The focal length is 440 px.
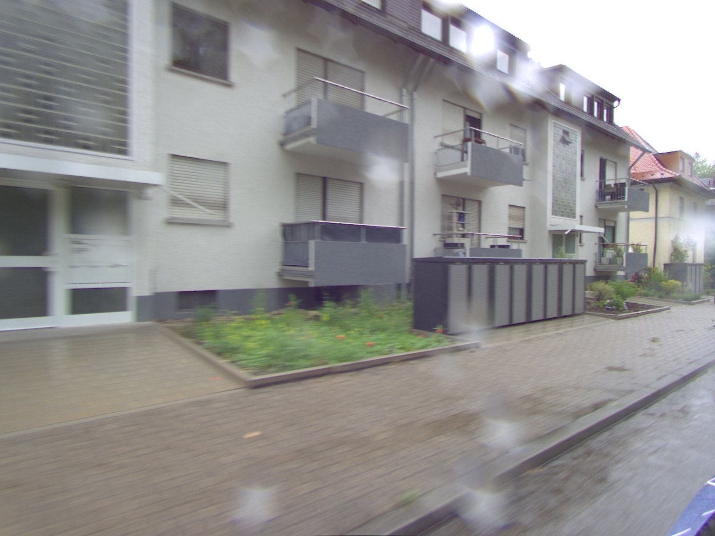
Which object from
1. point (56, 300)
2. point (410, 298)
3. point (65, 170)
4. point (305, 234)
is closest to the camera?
point (65, 170)

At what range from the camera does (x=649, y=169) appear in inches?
1091

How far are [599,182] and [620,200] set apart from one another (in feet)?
4.39

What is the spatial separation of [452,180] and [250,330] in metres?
9.11

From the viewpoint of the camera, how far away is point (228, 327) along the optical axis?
703cm

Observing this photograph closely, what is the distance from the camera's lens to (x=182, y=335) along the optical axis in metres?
6.48

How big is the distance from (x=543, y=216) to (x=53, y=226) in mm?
15054

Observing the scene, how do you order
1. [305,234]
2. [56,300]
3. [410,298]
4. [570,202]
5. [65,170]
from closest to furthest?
[65,170]
[56,300]
[410,298]
[305,234]
[570,202]

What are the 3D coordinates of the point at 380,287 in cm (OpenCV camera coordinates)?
(63, 51, 1198)

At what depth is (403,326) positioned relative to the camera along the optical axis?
25.6 ft

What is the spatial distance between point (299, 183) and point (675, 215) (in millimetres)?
26725

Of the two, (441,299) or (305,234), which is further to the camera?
(305,234)

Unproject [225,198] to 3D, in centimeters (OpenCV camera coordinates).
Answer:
(-275, -139, 931)

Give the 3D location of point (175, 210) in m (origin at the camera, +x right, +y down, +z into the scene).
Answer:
(-3.55, -1.09, 8.74)

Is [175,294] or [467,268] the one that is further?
[175,294]

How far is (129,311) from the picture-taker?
7.65m

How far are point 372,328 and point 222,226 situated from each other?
3806 mm

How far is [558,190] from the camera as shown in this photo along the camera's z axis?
1666cm

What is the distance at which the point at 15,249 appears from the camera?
6.64 meters

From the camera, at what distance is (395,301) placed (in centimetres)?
1213

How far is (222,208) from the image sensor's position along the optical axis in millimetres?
9294

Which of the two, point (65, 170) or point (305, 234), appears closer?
point (65, 170)

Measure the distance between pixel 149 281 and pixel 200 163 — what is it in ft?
8.16
